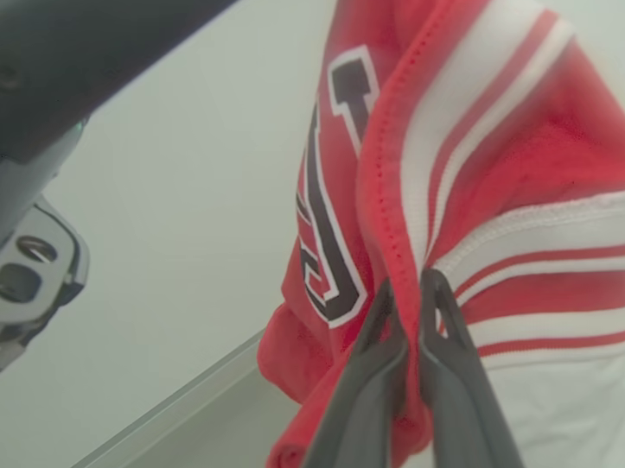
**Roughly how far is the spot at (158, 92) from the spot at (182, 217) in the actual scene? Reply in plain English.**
Straight-line distance, the spot at (158, 92) to the spot at (182, 217): 17.4 centimetres.

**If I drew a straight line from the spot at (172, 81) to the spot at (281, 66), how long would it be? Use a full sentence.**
The distance from the spot at (172, 81) to the spot at (281, 66) is 16.5 centimetres.

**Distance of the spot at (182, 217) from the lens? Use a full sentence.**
The image puts the spot at (182, 217) at a depth of 68.2 centimetres.

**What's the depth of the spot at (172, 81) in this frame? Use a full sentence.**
The spot at (172, 81) appears at a camera distance of 62.2 centimetres.

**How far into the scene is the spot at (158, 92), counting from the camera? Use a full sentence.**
The range from the camera to the spot at (158, 92) is 61.6 centimetres.

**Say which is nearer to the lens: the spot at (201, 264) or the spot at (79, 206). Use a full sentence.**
In this photo, of the spot at (201, 264) and the spot at (79, 206), the one closer to the camera is the spot at (79, 206).

